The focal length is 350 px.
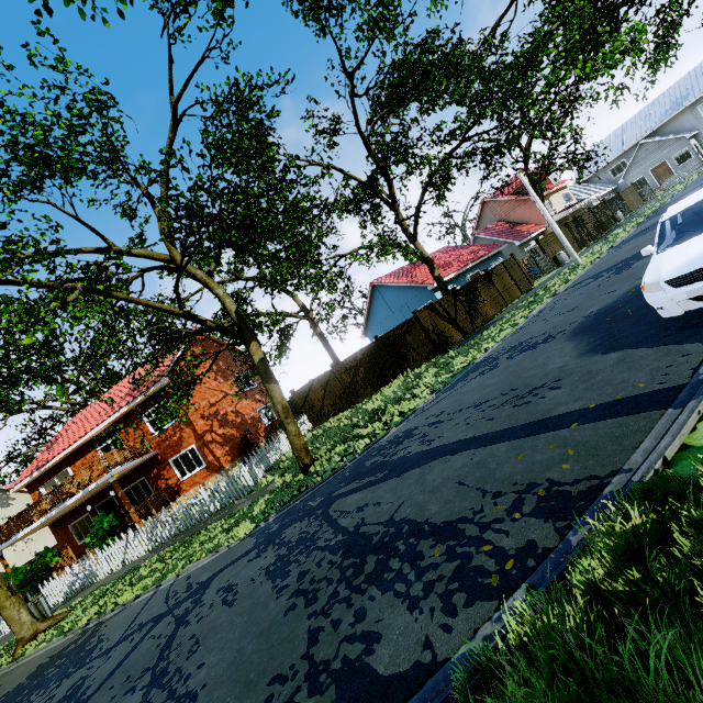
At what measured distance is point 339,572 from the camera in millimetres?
4387

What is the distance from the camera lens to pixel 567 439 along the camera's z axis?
4180mm

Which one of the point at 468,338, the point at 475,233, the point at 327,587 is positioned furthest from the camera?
the point at 475,233

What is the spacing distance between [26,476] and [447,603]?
28631mm

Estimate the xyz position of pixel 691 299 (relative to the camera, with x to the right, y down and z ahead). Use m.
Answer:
(4.80, -0.74, 4.96)

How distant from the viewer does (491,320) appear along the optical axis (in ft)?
63.6

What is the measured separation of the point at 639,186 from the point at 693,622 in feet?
179

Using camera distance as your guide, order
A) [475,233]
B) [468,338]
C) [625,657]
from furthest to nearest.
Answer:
1. [475,233]
2. [468,338]
3. [625,657]

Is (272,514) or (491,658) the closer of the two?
(491,658)

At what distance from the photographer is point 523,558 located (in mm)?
2943

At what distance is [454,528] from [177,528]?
45.0 ft

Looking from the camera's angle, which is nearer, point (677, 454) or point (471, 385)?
point (677, 454)

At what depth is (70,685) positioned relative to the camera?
6113 mm

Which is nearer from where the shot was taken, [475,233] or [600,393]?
[600,393]

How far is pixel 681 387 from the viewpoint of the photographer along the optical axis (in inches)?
153

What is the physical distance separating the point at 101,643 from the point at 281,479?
19.6 ft

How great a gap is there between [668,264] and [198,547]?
12288 mm

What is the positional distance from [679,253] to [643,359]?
190 cm

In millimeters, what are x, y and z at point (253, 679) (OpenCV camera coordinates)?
(-976, 3254, 3488)

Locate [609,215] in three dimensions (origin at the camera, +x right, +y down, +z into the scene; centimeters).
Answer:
(2320, -1222, 3166)

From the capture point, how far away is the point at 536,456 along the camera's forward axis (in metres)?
4.23

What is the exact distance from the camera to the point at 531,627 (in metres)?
2.27

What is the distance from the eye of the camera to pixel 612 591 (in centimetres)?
218
